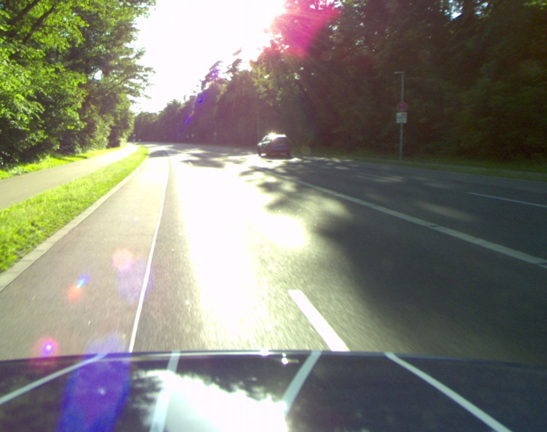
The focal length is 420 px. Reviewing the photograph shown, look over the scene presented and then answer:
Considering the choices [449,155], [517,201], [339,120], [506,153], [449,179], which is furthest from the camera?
[339,120]

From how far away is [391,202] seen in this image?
1057 cm

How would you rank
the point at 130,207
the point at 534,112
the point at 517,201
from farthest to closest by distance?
the point at 534,112 > the point at 517,201 > the point at 130,207

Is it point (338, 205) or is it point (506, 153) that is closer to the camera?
point (338, 205)

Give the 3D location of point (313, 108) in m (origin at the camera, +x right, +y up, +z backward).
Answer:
(4.07, 11.74, -46.11)

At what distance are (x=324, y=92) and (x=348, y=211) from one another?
4091 cm

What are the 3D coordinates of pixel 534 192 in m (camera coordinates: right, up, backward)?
(6.32, 0.75, -12.36)

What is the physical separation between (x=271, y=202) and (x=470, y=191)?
5.40 meters

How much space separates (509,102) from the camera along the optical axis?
20.8m

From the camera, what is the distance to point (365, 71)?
3785 centimetres

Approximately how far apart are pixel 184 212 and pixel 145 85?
4907 cm

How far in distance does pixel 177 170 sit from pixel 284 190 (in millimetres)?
9896

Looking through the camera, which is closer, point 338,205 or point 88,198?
point 338,205

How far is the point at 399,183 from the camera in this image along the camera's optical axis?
14.1 meters

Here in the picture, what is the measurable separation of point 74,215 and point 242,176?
9150mm

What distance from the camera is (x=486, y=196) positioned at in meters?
11.6

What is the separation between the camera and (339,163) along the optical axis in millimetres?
23063

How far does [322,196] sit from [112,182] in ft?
26.7

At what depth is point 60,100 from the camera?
23517mm

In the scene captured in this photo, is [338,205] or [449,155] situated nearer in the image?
[338,205]

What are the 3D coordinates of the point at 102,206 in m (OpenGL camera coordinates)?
(-4.39, 0.18, -10.14)

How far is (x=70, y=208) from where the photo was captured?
930cm

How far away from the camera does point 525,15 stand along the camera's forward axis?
2230 cm
